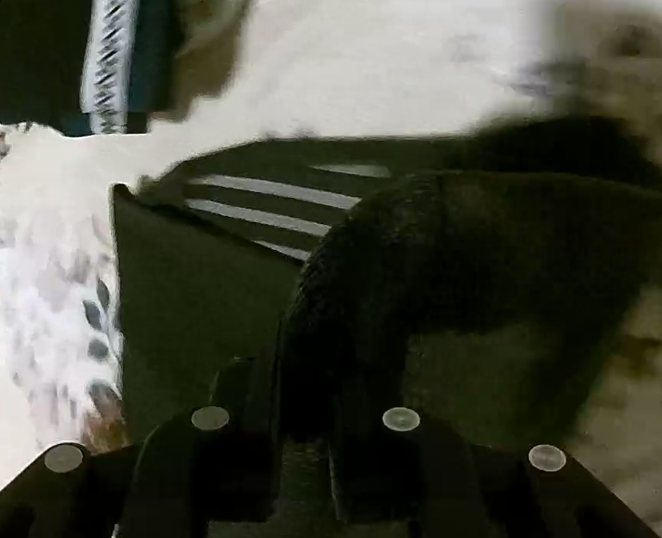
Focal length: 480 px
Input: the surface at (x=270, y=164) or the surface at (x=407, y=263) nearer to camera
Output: surface at (x=407, y=263)
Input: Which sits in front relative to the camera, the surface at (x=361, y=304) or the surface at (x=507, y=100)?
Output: surface at (x=361, y=304)
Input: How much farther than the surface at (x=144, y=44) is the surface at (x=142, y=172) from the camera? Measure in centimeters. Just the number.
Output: 4.7
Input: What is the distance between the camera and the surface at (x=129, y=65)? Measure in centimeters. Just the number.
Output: 21.9
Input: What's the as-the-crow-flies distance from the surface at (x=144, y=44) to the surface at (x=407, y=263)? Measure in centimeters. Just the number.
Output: 19.3
